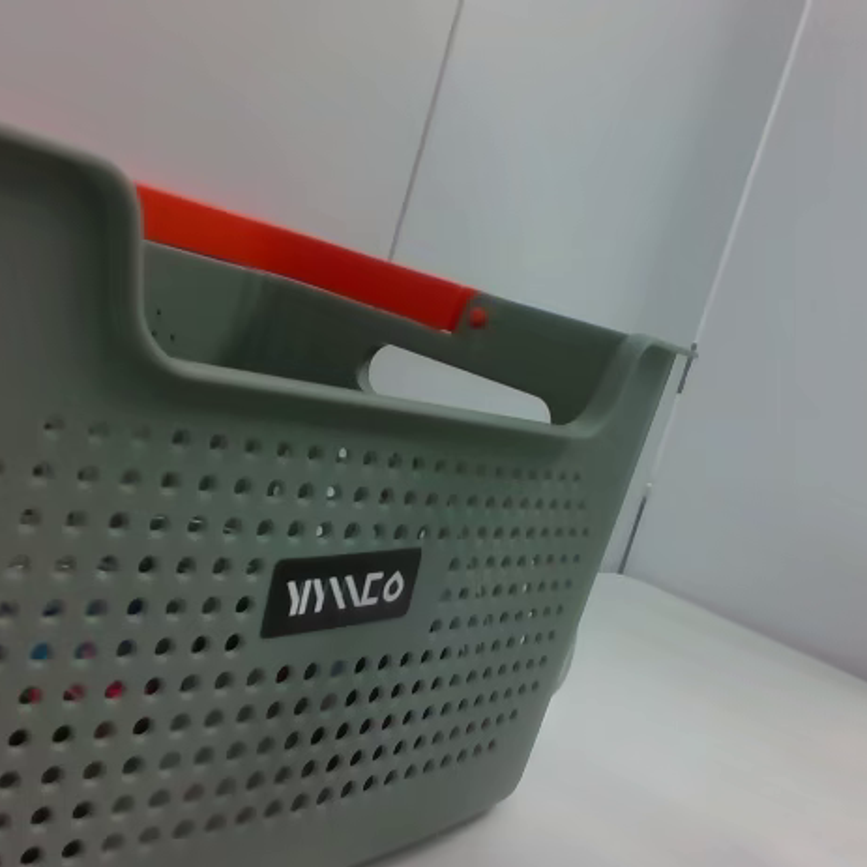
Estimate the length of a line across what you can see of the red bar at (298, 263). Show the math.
Actual span ≈ 2.2 cm
Edges: (294, 279), (307, 237)
Apparent span = √((307 - 294)² + (279 - 237)²) = 44 px
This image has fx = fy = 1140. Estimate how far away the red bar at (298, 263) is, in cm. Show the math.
Depth = focal length × actual span / apparent span = 1140 × 2.2 / 44 = 57.0 cm
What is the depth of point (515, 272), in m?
0.735
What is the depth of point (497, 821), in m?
0.443
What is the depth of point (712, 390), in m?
0.937
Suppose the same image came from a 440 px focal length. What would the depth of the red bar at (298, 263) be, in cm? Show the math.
Depth = focal length × actual span / apparent span = 440 × 2.2 / 44 = 22.0 cm
